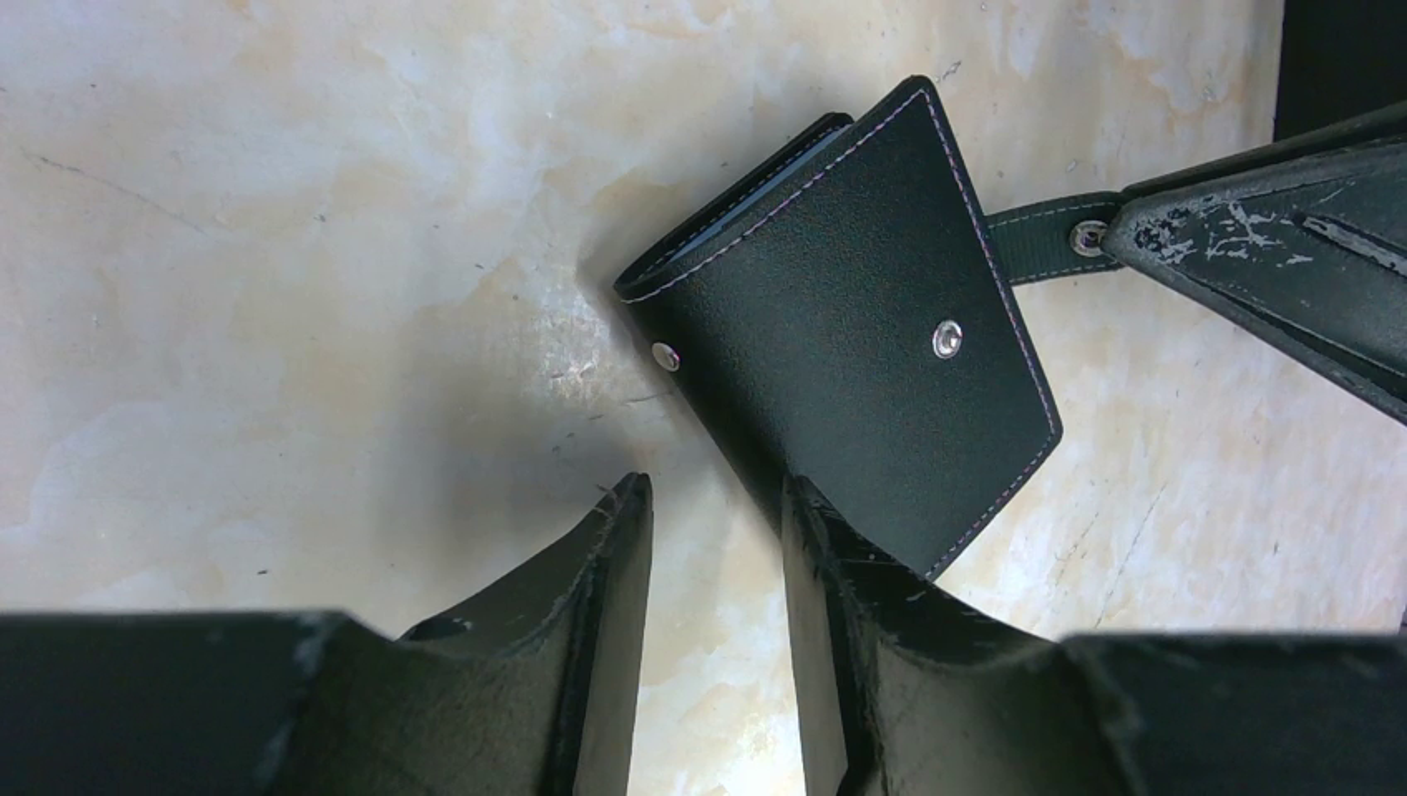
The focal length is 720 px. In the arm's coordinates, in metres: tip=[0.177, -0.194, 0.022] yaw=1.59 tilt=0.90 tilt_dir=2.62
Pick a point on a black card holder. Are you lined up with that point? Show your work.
Black card holder: at (818, 299)
Spot straight below the gripper: (684, 478)
Gap right in the picture: about 0.017 m
Gap up in the picture: about 0.040 m
Picture right, in the arm's axes = (cos(yaw), sin(yaw)) = (cos(1.59), sin(1.59)) = (-0.019, 1.000)
Picture up, in the arm's axes = (-sin(yaw), cos(yaw)) = (-1.000, -0.019)
Move = gap right * picture right + gap up * picture up = 0.017 * (-0.019, 1.000) + 0.040 * (-1.000, -0.019) = (-0.040, 0.016) m
Target = tip + move = (0.177, -0.194) + (-0.040, 0.016) = (0.137, -0.178) m
Distance to move = sqrt((-0.040)^2 + 0.016^2) = 0.043 m
Lined up (within 0.02 m)? 0.043 >= 0.02, so no
